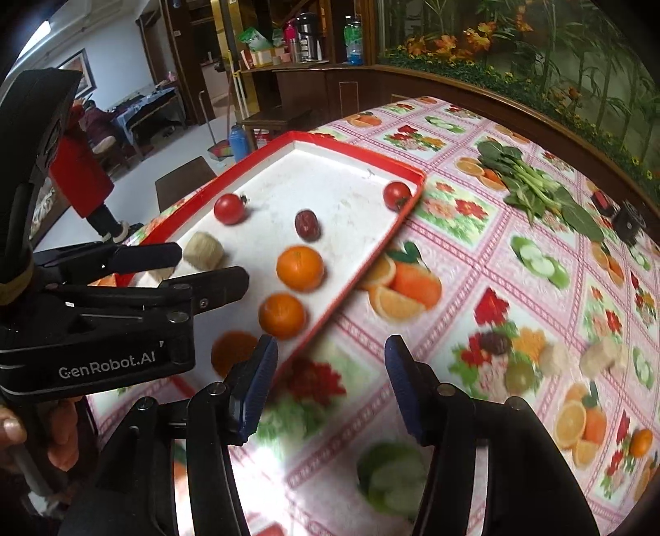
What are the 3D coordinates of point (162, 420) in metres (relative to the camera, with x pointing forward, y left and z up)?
(0.063, 0.057, -0.050)

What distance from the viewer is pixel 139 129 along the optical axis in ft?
7.471

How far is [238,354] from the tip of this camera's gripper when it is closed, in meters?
0.059

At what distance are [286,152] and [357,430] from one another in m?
0.337

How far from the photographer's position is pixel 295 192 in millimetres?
274

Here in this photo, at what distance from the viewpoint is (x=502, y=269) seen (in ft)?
0.658

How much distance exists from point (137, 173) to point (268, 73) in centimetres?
186.7

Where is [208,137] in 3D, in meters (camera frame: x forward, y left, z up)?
(2.356, 1.362, 1.576)

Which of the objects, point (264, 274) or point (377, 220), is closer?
point (264, 274)

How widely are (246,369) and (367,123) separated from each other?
431 millimetres

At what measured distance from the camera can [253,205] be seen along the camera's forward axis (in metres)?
0.268

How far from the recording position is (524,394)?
0.135 m

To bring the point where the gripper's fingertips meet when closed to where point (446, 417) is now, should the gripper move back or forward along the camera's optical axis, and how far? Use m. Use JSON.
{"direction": "back", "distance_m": 0.067}

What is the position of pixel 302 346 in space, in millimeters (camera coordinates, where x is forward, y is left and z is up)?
(155, 16, -45)

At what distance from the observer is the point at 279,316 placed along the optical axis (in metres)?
0.165

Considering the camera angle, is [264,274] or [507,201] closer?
[264,274]

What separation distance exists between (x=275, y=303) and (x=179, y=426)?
111mm

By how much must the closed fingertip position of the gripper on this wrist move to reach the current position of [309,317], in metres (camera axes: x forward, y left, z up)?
(0.059, 0.015, 0.004)

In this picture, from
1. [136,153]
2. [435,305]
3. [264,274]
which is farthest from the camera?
[136,153]

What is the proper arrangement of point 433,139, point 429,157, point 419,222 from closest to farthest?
point 419,222, point 429,157, point 433,139

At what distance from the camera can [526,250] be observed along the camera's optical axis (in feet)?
0.688

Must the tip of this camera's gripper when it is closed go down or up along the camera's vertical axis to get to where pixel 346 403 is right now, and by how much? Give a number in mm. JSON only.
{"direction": "down", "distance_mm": 49}

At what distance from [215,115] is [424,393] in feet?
13.017

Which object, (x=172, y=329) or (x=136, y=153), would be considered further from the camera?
(x=136, y=153)

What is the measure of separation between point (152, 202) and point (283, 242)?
2.100 m

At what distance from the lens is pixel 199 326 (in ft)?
0.614

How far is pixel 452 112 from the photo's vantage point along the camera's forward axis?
17.04 inches
